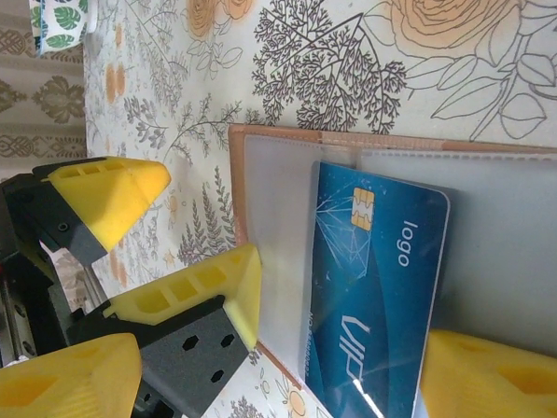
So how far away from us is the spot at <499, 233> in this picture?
0.088 metres.

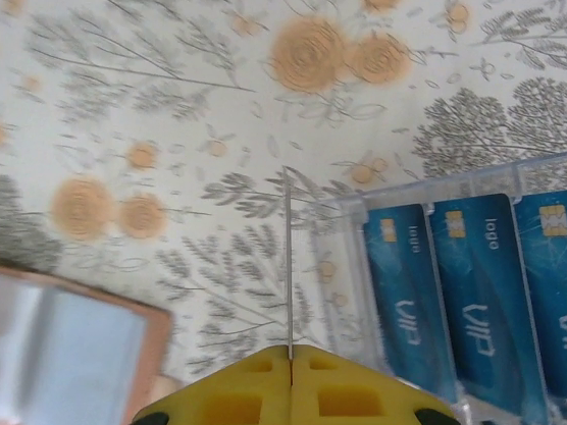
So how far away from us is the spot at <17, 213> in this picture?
0.262 metres.

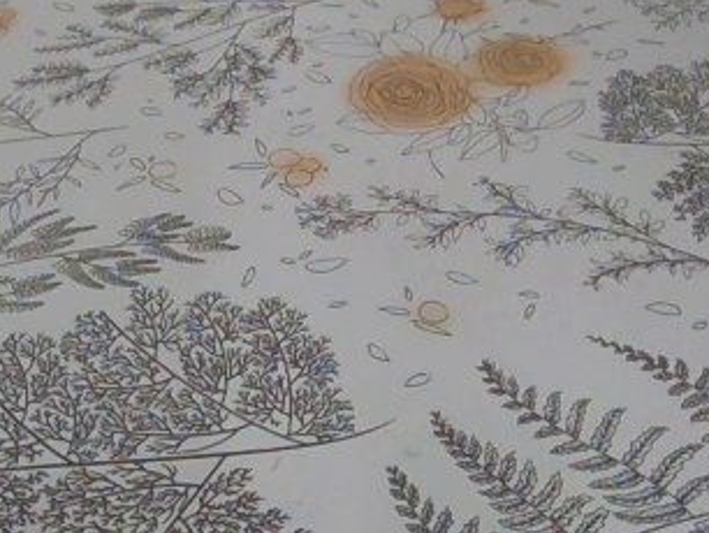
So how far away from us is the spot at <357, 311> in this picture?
0.235 metres.

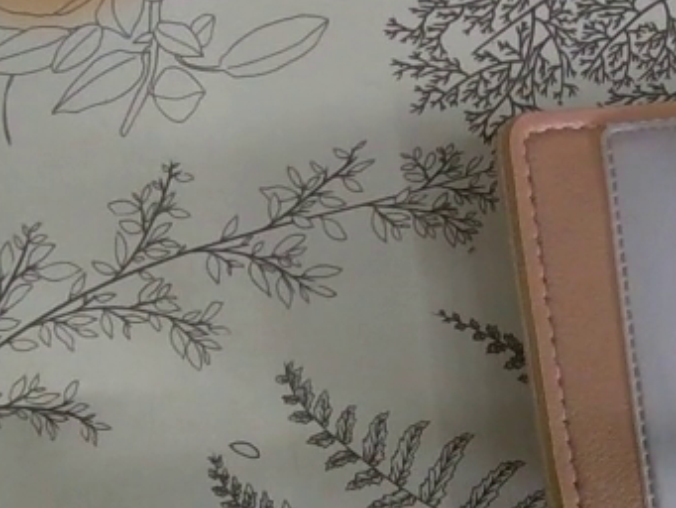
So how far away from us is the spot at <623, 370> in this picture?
0.115 metres.

